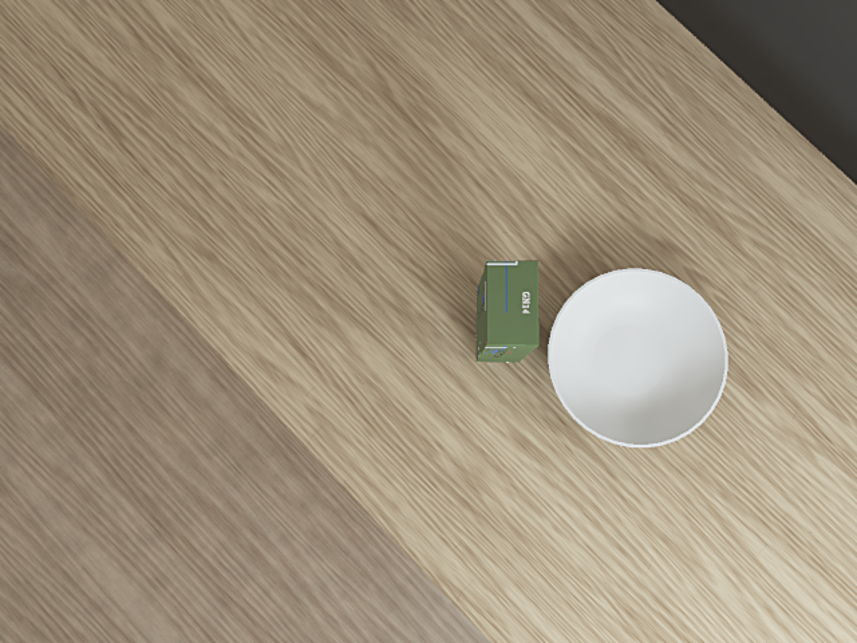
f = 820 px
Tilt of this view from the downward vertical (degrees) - 8 degrees
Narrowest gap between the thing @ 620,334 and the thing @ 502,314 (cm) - 2.7 centimetres
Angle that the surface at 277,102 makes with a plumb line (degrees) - 90 degrees
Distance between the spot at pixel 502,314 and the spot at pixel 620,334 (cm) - 22.4 centimetres
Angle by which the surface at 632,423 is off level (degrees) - 38 degrees
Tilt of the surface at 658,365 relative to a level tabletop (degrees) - 0 degrees
